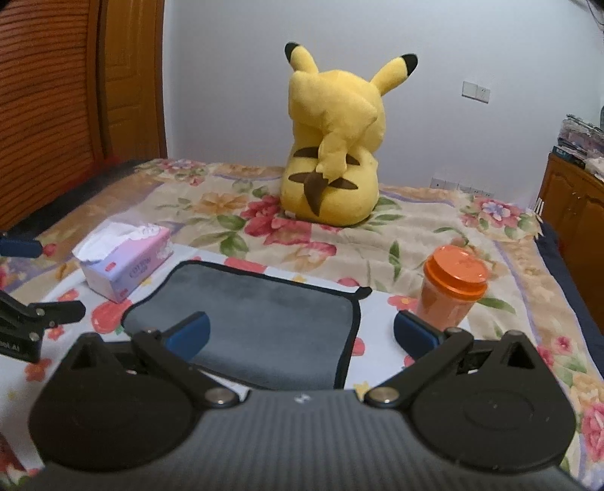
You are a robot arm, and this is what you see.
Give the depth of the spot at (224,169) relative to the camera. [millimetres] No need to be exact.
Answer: The spot at (224,169) sits 934 mm from the camera.
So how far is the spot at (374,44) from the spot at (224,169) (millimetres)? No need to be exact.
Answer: Measured point to point, the spot at (374,44) and the spot at (224,169) are 1103 mm apart.
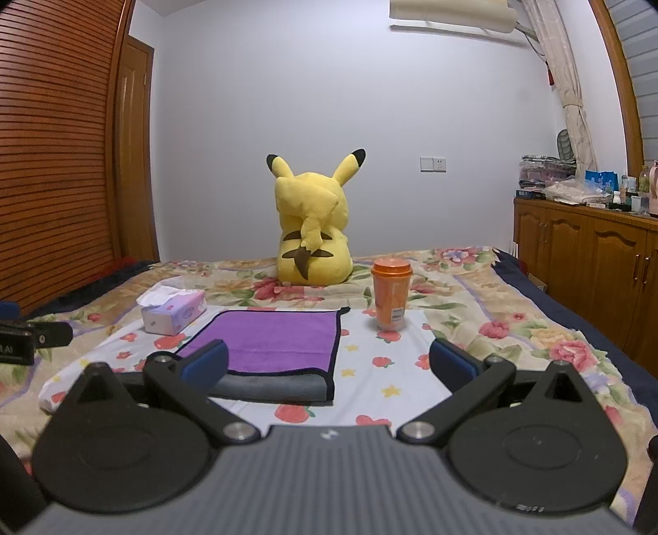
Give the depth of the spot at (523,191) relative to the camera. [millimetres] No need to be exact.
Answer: The spot at (523,191) sits 1670 mm from the camera.
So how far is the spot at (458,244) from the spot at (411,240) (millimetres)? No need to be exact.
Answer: Measured point to point, the spot at (458,244) and the spot at (411,240) are 333 mm apart.
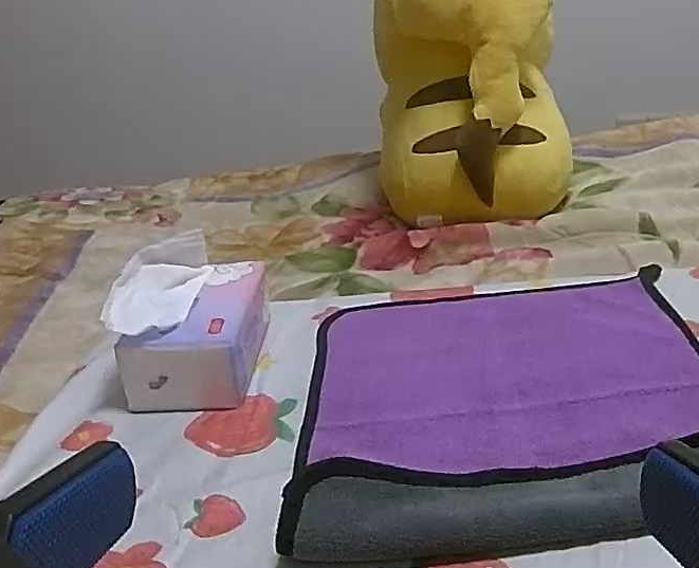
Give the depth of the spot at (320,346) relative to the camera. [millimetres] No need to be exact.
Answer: The spot at (320,346) sits 649 mm from the camera.
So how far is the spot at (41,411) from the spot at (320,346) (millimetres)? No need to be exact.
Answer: Measured point to point, the spot at (41,411) and the spot at (320,346) are 246 mm apart.
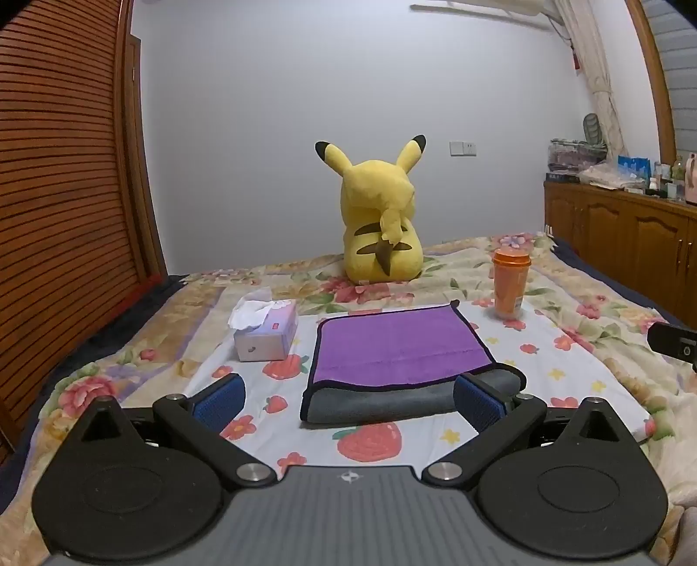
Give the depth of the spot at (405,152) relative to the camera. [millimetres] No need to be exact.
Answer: The spot at (405,152) sits 967 mm from the camera.
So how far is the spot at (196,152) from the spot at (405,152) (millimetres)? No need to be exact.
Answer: Measured point to point, the spot at (196,152) and the spot at (405,152) are 1429 mm apart.
